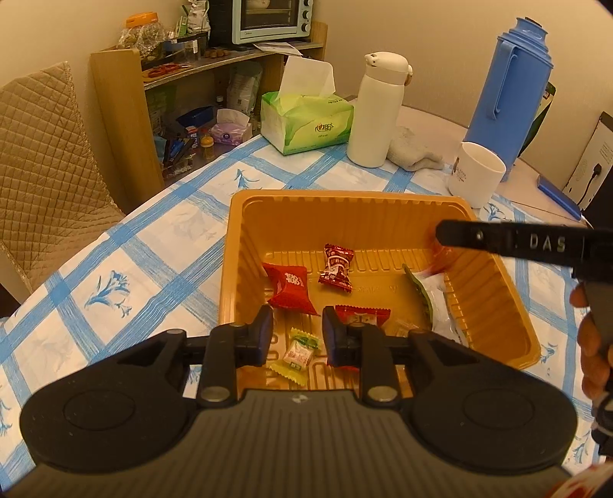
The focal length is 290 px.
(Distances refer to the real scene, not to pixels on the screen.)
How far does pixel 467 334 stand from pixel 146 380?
307 mm

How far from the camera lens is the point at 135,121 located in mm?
686

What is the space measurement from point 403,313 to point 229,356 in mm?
239

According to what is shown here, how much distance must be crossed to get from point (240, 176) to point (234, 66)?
36.87 inches

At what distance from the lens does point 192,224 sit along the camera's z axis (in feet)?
1.098

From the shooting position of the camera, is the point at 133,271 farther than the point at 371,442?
Yes

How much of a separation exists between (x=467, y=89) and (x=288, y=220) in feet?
3.496

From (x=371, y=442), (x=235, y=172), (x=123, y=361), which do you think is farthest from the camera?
(x=235, y=172)

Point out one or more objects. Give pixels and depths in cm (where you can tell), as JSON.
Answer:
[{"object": "cluttered shelf", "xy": [184, 99], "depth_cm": 108.2}, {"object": "small yellow-green candy", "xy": [298, 354], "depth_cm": 23.0}, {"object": "orange plastic tray", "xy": [344, 203], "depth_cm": 29.2}, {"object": "white-green pack", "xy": [437, 302], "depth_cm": 25.8}, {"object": "dark red candy", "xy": [337, 264], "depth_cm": 29.1}, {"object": "red packet", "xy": [364, 316]}]

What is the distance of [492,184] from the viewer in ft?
1.194

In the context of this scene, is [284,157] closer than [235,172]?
No

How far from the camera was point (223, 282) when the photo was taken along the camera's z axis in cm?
20.9

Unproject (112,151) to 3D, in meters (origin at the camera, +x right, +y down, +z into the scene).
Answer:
(-0.756, -0.369, 0.937)

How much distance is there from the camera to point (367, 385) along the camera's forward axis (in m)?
0.064

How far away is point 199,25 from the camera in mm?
781

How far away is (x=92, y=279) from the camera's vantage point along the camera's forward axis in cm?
26.5

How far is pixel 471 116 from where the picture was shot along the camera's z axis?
3.050 ft

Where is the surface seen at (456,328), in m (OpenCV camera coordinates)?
(0.154, 0.084, 0.239)
